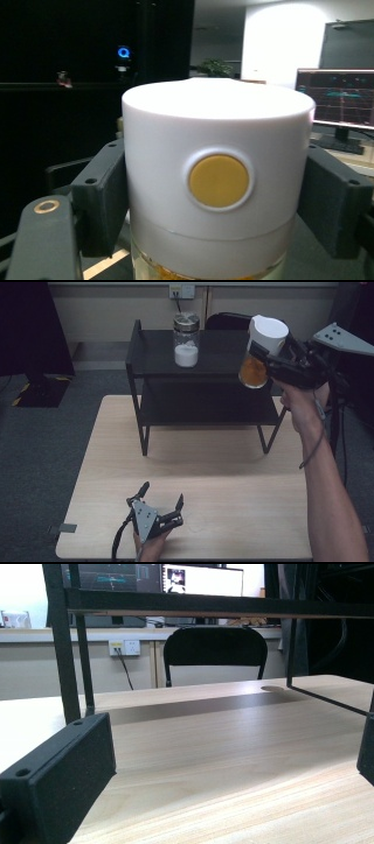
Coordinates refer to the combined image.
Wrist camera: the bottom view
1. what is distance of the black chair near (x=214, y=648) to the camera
1.008 metres
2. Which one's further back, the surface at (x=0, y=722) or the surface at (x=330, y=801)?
the surface at (x=0, y=722)
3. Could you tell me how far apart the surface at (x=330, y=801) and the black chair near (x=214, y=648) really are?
0.867 metres
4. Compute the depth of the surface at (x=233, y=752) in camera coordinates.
0.293 metres
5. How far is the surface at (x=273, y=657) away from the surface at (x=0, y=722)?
1.608 metres
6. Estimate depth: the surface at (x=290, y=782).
0.224 metres
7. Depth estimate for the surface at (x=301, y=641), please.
1.455 metres
